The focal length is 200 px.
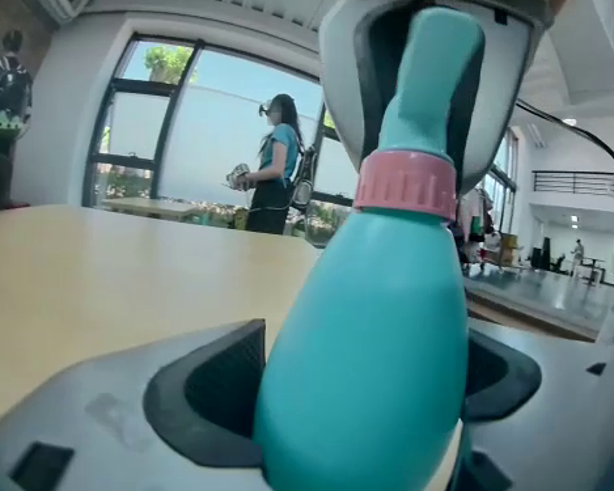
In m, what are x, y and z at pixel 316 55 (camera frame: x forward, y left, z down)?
(1.734, 0.006, -2.193)

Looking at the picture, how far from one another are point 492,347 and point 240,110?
269.6 centimetres

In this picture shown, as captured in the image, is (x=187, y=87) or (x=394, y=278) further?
(x=187, y=87)

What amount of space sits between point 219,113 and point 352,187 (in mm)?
1942

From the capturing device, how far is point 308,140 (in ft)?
7.648

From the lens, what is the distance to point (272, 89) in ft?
6.722

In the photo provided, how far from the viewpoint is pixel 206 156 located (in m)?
2.070

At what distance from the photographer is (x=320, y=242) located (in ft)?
9.168

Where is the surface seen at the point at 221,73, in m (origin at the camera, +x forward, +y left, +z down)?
(1.840, 1.111, -1.959)

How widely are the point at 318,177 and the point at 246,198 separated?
3.071ft

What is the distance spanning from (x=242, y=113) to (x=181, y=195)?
116.9cm

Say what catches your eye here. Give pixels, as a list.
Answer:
- teal spray bottle (379, 321)

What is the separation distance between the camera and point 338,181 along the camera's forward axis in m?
2.568

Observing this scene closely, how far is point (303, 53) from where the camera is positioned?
5.570ft

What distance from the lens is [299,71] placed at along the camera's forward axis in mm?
2012

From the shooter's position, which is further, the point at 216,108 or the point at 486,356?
the point at 216,108

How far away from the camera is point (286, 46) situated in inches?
64.28
